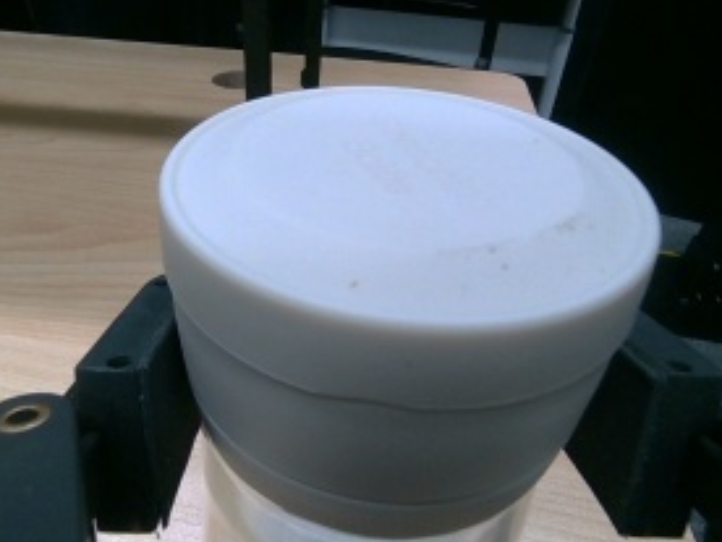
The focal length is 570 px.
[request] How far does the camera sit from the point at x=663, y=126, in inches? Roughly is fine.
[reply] I'd estimate 43 in.
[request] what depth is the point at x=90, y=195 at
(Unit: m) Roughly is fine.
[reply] The point at x=90, y=195 sits about 0.25 m away.
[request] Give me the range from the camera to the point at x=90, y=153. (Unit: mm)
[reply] Around 284 mm.
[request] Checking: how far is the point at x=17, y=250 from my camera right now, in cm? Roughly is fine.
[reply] Looks like 21 cm.
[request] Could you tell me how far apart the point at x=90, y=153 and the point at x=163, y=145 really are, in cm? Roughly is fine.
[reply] approx 4 cm
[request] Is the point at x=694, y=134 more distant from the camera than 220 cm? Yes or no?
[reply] No.
